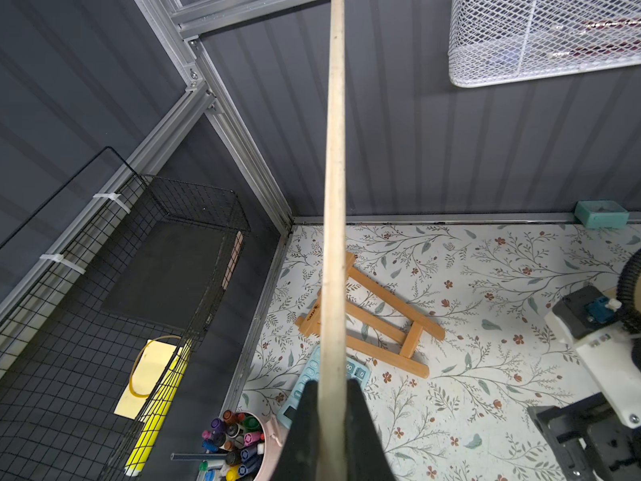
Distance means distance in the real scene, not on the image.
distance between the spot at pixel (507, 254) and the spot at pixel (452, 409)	30.3 cm.
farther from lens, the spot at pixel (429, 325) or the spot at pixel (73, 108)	The spot at pixel (429, 325).
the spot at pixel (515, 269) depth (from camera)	51.6 cm.
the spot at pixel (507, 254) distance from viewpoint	53.7 cm.
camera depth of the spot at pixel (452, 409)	43.2 cm.
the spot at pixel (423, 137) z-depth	51.1 cm.
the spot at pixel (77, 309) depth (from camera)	33.3 cm.
